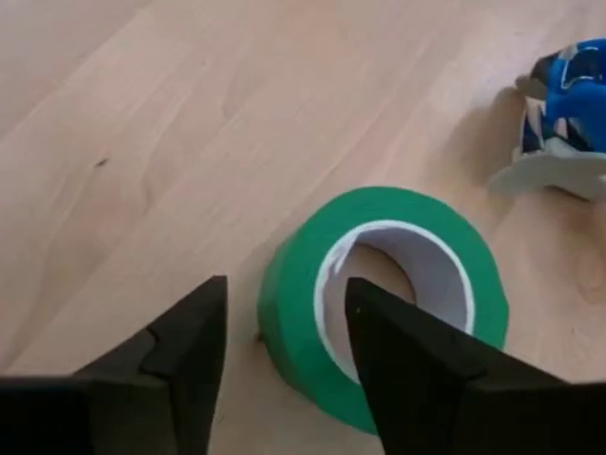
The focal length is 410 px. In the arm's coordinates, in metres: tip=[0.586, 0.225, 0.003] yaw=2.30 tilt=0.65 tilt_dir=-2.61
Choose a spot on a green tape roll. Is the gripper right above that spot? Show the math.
Green tape roll: at (296, 314)
Spot straight below the gripper: (292, 296)
Error right in the image: about -0.004 m
Error up in the image: about -0.006 m
Image right, in the arm's axes = (cos(yaw), sin(yaw)) = (cos(2.30), sin(2.30)) = (-0.666, 0.746)
Image up, in the arm's axes = (-sin(yaw), cos(yaw)) = (-0.746, -0.666)
Move = error right * image right + error up * image up = -0.004 * (-0.666, 0.746) + (-0.006) * (-0.746, -0.666) = (0.007, 0.001) m
Goal = tip + move = (0.586, 0.225) + (0.007, 0.001) = (0.593, 0.226) m
Distance to move = sqrt(0.007^2 + 0.001^2) = 0.007 m
Lined up (within 0.02 m)? 0.007 < 0.02, so yes
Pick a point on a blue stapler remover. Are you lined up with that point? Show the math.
Blue stapler remover: at (577, 120)
Spot straight below the gripper: (292, 296)
Error right in the image: about 0.081 m
Error up in the image: about 0.050 m
Image right, in the arm's axes = (cos(yaw), sin(yaw)) = (cos(2.30), sin(2.30)) = (-0.666, 0.746)
Image up, in the arm's axes = (-sin(yaw), cos(yaw)) = (-0.746, -0.666)
Move = error right * image right + error up * image up = 0.081 * (-0.666, 0.746) + 0.050 * (-0.746, -0.666) = (-0.091, 0.027) m
Goal = tip + move = (0.586, 0.225) + (-0.091, 0.027) = (0.495, 0.252) m
Distance to move = sqrt((-0.091)^2 + 0.027^2) = 0.095 m
Lined up (within 0.02 m)? 0.095 >= 0.02, so no
